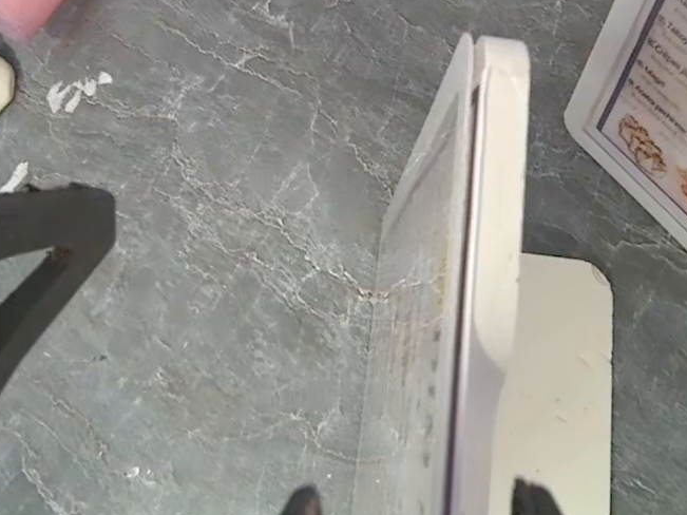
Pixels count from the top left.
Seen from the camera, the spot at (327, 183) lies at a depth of 13.9 in.
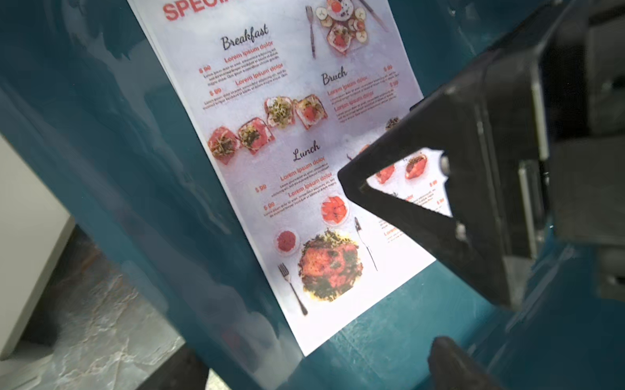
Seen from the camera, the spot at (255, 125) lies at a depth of 6.1 in.
